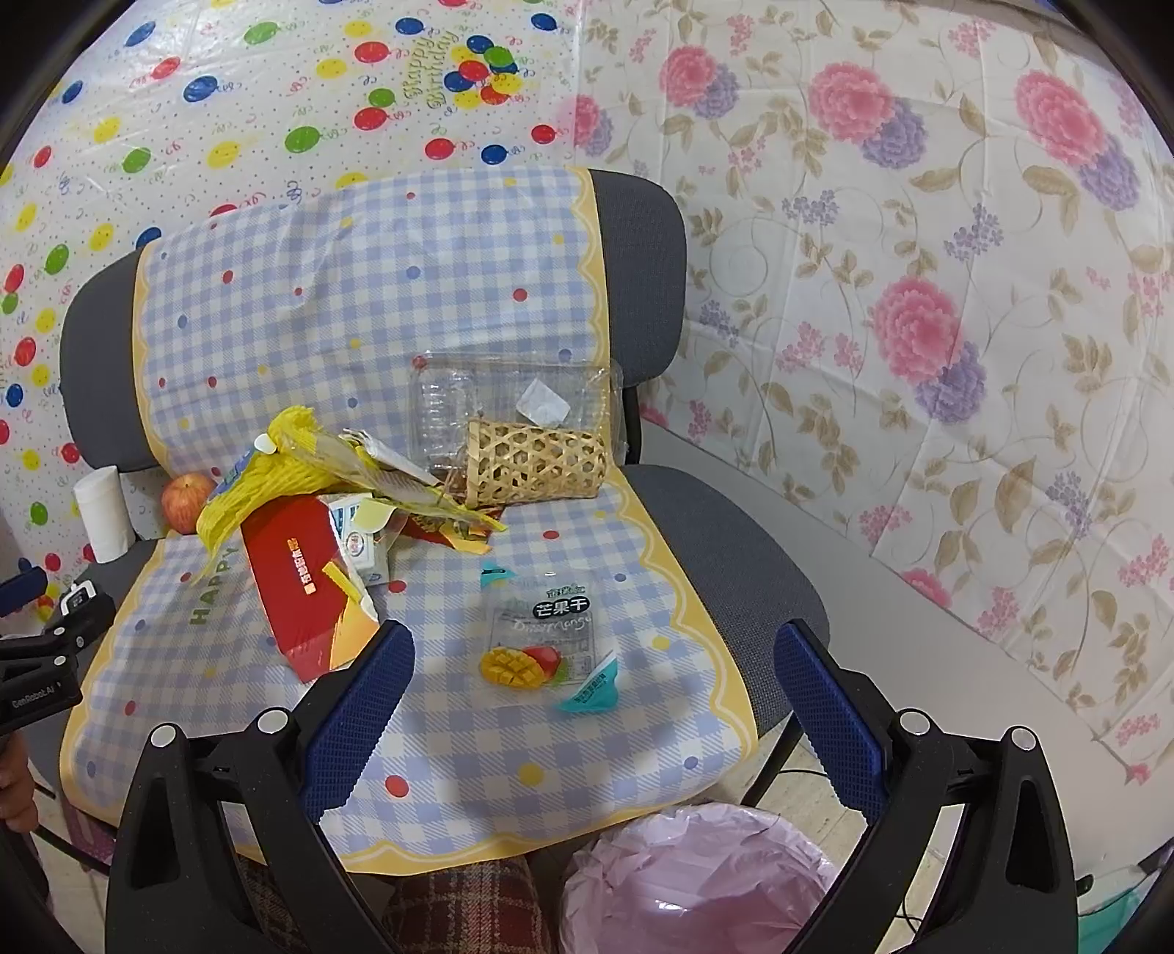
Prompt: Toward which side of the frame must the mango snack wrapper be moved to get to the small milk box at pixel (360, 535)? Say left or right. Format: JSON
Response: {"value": "left"}

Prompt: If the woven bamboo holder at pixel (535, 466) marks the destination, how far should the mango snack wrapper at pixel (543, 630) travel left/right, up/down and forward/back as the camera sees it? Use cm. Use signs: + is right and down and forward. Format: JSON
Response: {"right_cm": -1.8, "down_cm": -12.6, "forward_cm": 10.4}

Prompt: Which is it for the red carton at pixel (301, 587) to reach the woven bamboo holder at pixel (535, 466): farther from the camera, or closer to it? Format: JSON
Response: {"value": "farther"}

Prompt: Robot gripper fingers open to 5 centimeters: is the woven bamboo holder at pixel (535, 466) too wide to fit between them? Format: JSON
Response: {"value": true}

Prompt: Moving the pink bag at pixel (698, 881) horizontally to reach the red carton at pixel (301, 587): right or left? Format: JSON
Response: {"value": "left"}

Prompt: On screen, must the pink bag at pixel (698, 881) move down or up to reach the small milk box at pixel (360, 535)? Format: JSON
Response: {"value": "up"}

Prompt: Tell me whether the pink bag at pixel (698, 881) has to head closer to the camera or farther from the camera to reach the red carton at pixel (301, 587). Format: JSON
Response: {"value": "closer"}

